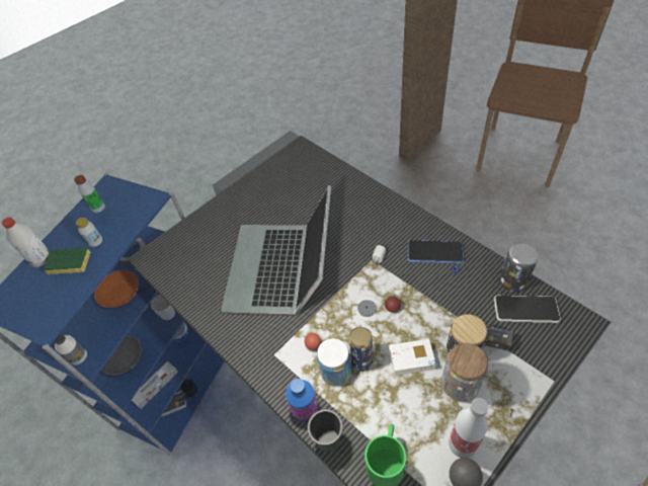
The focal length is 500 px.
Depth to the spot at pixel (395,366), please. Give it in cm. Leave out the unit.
117
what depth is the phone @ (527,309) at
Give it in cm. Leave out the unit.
126
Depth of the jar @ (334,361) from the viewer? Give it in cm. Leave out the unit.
111
